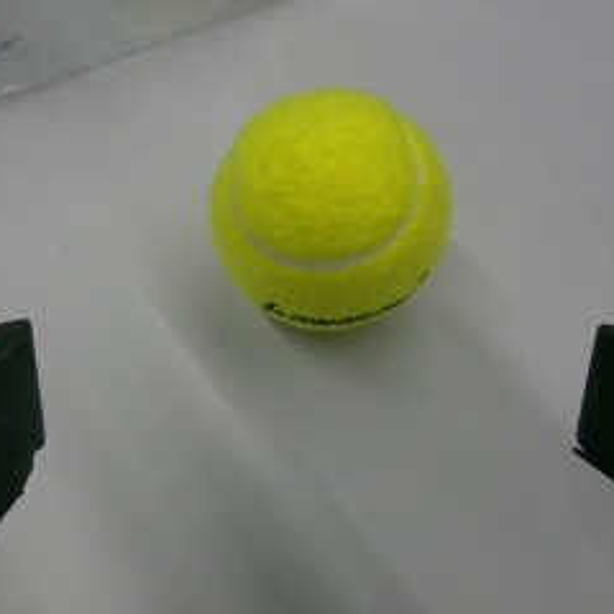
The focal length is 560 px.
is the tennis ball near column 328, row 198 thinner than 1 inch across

no

